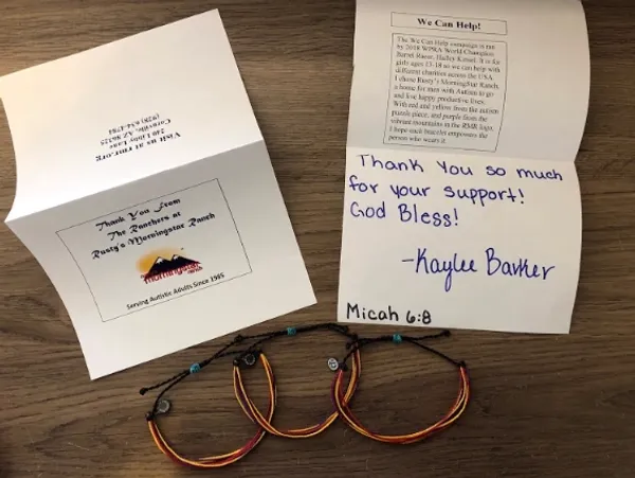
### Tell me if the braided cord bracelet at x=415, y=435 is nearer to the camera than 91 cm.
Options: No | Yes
Yes

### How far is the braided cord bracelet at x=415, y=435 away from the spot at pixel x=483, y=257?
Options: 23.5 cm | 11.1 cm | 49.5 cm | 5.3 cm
11.1 cm

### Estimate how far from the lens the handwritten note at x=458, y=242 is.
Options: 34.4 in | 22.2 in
22.2 in

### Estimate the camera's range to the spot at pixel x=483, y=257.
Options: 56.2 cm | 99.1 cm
56.2 cm

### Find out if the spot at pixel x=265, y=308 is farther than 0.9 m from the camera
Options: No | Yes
No

